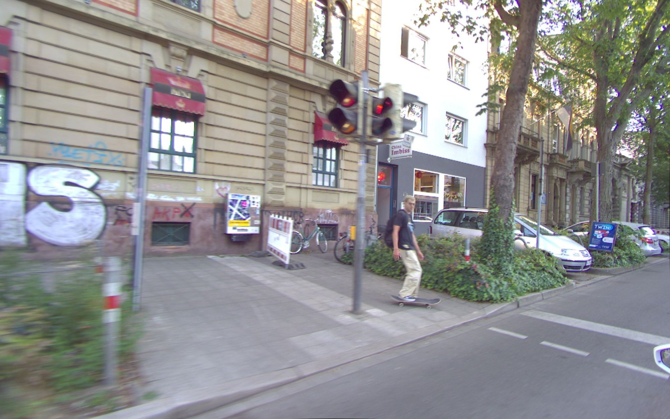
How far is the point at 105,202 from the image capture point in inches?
296

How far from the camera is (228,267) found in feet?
24.3

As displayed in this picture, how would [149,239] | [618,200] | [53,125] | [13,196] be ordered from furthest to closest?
[618,200] → [149,239] → [53,125] → [13,196]

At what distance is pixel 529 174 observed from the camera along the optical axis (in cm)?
2320

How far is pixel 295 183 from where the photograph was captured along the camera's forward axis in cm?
1066

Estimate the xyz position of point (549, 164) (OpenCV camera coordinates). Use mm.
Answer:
(14556, -3099, 23623)

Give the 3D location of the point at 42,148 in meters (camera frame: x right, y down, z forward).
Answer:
(-5.94, -1.22, 6.92)

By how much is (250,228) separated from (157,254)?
2351 mm

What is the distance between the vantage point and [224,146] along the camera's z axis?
365 inches

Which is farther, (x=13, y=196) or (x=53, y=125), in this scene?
(x=53, y=125)

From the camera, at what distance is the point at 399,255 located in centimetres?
557

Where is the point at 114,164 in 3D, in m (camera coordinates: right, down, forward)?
(-4.96, -1.01, 7.62)

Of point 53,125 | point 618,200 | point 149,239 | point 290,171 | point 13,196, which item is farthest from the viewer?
point 618,200

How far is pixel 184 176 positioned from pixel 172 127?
120 cm

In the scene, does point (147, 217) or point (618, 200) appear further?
point (618, 200)

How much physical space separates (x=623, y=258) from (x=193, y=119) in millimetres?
13935

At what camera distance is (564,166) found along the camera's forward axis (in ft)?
81.5

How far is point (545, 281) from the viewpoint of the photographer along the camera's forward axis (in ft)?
23.7

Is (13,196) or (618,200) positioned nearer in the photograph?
(13,196)

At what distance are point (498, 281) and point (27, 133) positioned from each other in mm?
9436

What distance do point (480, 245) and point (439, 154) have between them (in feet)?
30.9

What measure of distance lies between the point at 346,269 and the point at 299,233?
2976 mm

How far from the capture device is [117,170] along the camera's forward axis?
7.74 metres
